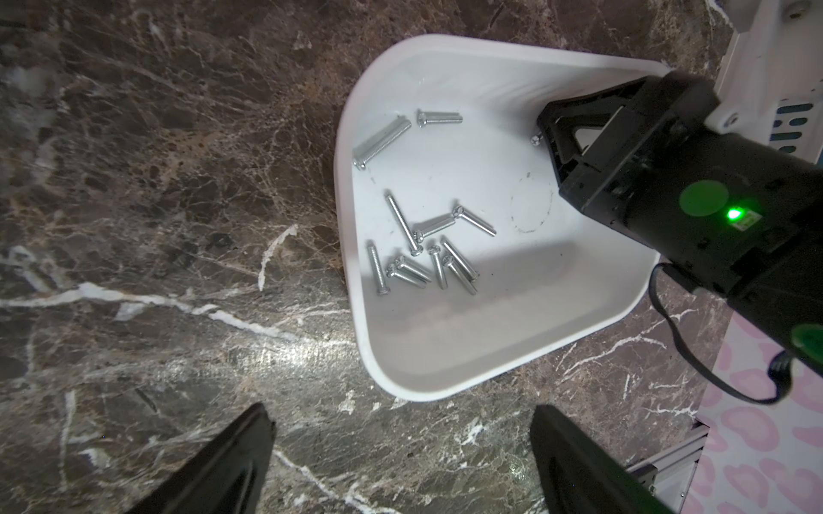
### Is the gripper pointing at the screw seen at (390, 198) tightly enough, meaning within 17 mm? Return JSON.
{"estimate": false}

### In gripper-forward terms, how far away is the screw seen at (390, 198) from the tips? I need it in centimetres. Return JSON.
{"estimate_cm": 11.3}

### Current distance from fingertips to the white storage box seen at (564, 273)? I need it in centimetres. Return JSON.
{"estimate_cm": 21.7}

